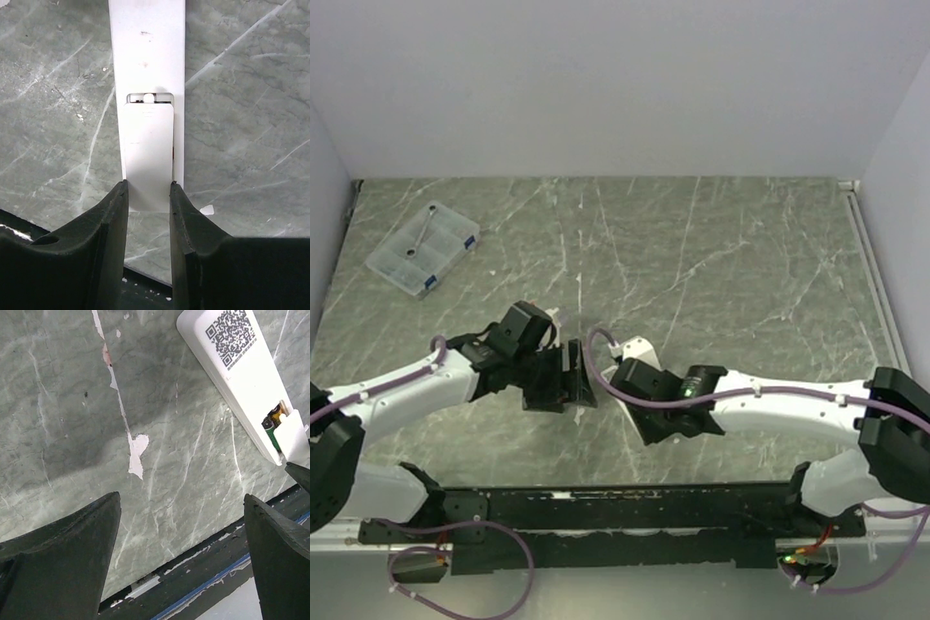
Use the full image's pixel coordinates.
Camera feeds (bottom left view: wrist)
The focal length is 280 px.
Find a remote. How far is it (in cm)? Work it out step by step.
Position in the image: (236, 368)
Opposite edges: (224, 399), (275, 365)
Size in pixels = √((275 - 224)² + (399 - 365)²) = 61 px
True size ≈ 3.8 cm
Depth = focal length × true size / size in pixels = 280 × 3.8 / 61 = 17.4 cm
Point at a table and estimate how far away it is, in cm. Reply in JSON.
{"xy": [17, 407], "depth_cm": 12.9}
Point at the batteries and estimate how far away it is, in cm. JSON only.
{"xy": [271, 424], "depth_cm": 20.8}
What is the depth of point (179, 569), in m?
0.27
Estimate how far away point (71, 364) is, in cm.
13.3
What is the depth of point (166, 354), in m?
0.16
